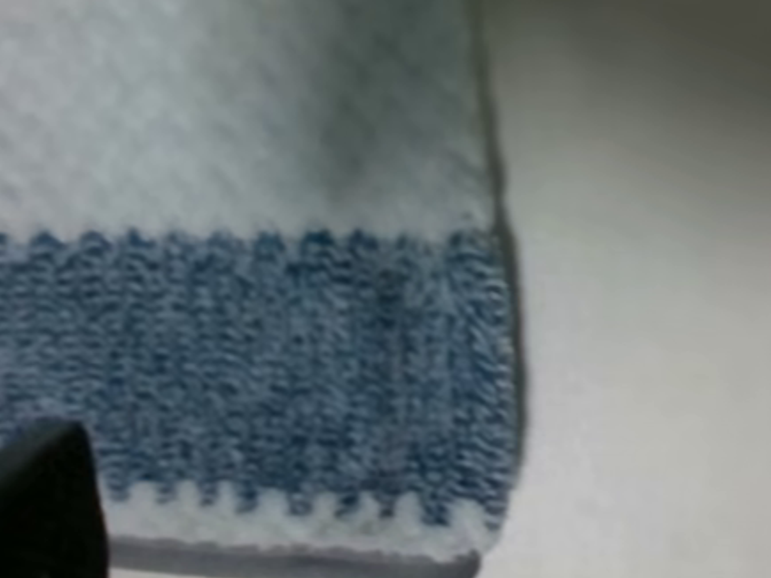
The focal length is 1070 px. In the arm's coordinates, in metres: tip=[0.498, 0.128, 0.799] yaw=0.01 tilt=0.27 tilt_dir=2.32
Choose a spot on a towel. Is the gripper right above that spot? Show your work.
Towel: pixel (211, 247)
Spot straight below the gripper: (581, 332)
Offset right in the picture ≈ -0.062 m
Offset up in the picture ≈ 0.015 m
Picture right, in the arm's axes = (cos(yaw), sin(yaw)) = (cos(0.01), sin(0.01)) = (1.000, 0.010)
Picture up, in the arm's axes = (-sin(yaw), cos(yaw)) = (-0.010, 1.000)
Move = offset right * picture right + offset up * picture up = -0.062 * (1.000, 0.010) + 0.015 * (-0.010, 1.000) = (-0.062, 0.014) m
New position = tip + move = (0.498, 0.128) + (-0.062, 0.014) = (0.436, 0.142) m
Distance to move = sqrt((-0.062)^2 + 0.014^2) = 0.064 m
Lined up (within 0.02 m)? 0.064 >= 0.02, so no
